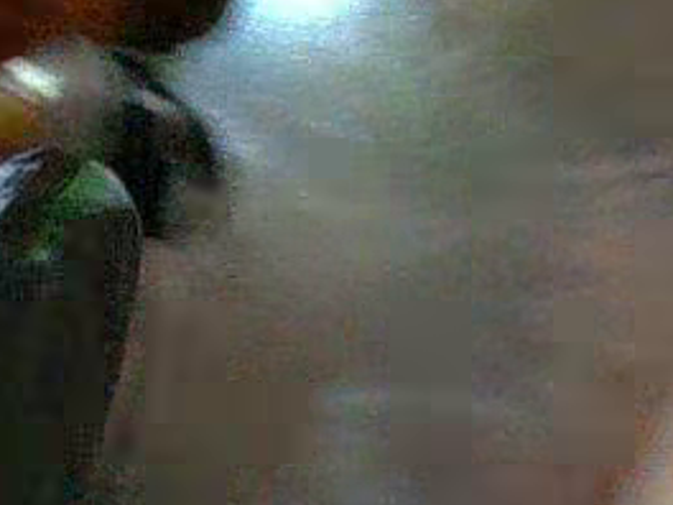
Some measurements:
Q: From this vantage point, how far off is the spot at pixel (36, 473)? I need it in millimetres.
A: 77 millimetres
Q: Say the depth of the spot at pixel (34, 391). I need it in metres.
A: 0.075 metres
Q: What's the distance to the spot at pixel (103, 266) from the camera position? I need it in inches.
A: 3.6 inches
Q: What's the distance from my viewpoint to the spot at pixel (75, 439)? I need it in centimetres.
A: 8.5 centimetres
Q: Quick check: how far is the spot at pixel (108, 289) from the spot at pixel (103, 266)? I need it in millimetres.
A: 3 millimetres
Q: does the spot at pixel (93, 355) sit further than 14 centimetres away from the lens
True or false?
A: False
